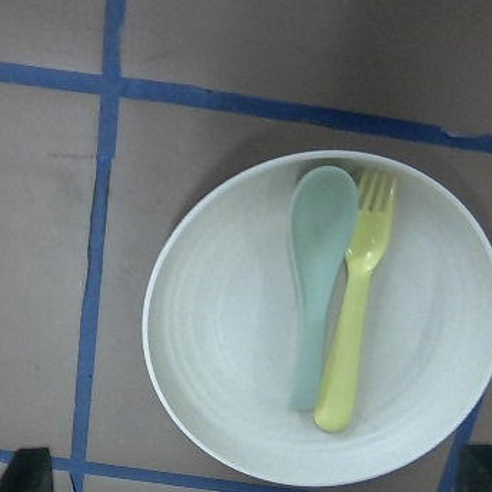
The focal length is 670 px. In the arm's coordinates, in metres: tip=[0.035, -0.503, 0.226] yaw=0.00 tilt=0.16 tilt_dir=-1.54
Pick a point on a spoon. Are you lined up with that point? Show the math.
Spoon: pixel (325, 200)
Spot straight below the gripper: (231, 222)
Gap right in the picture ≈ 0.049 m
Gap up in the picture ≈ 0.015 m
Picture right, in the arm's axes = (cos(yaw), sin(yaw)) = (cos(0.00), sin(0.00)) = (1.000, 0.000)
Picture up, in the arm's axes = (-sin(yaw), cos(yaw)) = (0.000, 1.000)
Move = gap right × picture right + gap up × picture up = 0.049 × (1.000, 0.000) + 0.015 × (0.000, 1.000) = (0.049, 0.015) m
Goal = tip + move = (0.035, -0.503) + (0.049, 0.015) = (0.084, -0.488) m
Length of the move = √(0.049² + 0.015²) = 0.051 m
Lined up (within 0.02 m)? 0.051 ≥ 0.02, so no
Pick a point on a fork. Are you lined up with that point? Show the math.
Fork: pixel (369, 242)
Spot straight below the gripper: (231, 222)
Gap right in the picture ≈ 0.074 m
Gap up in the picture ≈ -0.008 m
Picture right, in the arm's axes = (cos(yaw), sin(yaw)) = (cos(0.00), sin(0.00)) = (1.000, 0.000)
Picture up, in the arm's axes = (-sin(yaw), cos(yaw)) = (0.000, 1.000)
Move = gap right × picture right + gap up × picture up = 0.074 × (1.000, 0.000) + (-0.008) × (0.000, 1.000) = (0.074, -0.008) m
Goal = tip + move = (0.035, -0.503) + (0.074, -0.008) = (0.109, -0.511) m
Length of the move = √(0.074² + (-0.008)²) = 0.074 m
Lined up (within 0.02 m)? 0.074 ≥ 0.02, so no
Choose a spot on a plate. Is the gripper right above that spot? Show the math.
Plate: pixel (219, 313)
Spot straight below the gripper: (231, 222)
Gap right in the picture ≈ -0.008 m
Gap up in the picture ≈ -0.056 m
Picture right, in the arm's axes = (cos(yaw), sin(yaw)) = (cos(0.00), sin(0.00)) = (1.000, 0.000)
Picture up, in the arm's axes = (-sin(yaw), cos(yaw)) = (0.000, 1.000)
Move = gap right × picture right + gap up × picture up = -0.008 × (1.000, 0.000) + (-0.056) × (0.000, 1.000) = (-0.008, -0.056) m
Goal = tip + move = (0.035, -0.503) + (-0.008, -0.056) = (0.027, -0.559) m
Length of the move = √((-0.008)² + (-0.056)²) = 0.057 m
Lined up (within 0.02 m)? 0.057 ≥ 0.02, so no
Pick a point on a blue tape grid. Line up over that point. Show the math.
Blue tape grid: pixel (109, 85)
Spot straight below the gripper: (231, 222)
Gap right in the picture ≈ -0.063 m
Gap up in the picture ≈ 0.074 m
Picture right, in the arm's axes = (cos(yaw), sin(yaw)) = (cos(0.00), sin(0.00)) = (1.000, 0.000)
Picture up, in the arm's axes = (-sin(yaw), cos(yaw)) = (0.000, 1.000)
Move = gap right × picture right + gap up × picture up = -0.063 × (1.000, 0.000) + 0.074 × (0.000, 1.000) = (-0.063, 0.074) m
Goal = tip + move = (0.035, -0.503) + (-0.063, 0.074) = (-0.028, -0.429) m
Length of the move = √((-0.063)² + 0.074²) = 0.097 m
Lined up before moving (within 0.02 m)? 0.097 ≥ 0.02, so no
